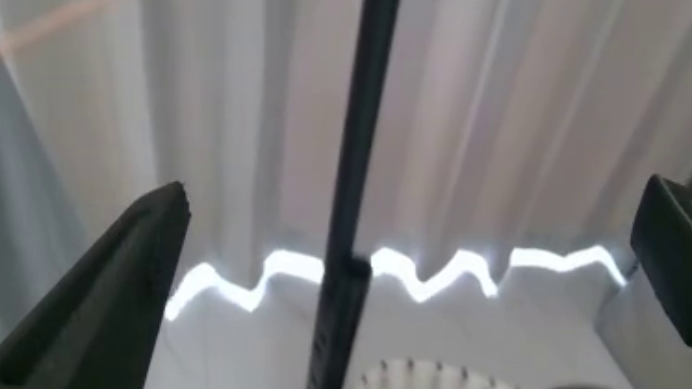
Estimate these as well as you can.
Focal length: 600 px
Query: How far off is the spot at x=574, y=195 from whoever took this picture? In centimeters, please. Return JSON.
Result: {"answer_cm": 139}
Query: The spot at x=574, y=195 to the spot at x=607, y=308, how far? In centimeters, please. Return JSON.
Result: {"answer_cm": 29}
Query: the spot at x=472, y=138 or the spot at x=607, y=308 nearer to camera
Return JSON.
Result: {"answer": "spot at x=472, y=138"}
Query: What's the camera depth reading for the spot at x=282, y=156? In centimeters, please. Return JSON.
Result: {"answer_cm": 120}
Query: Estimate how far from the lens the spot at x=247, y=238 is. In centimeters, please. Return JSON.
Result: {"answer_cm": 126}
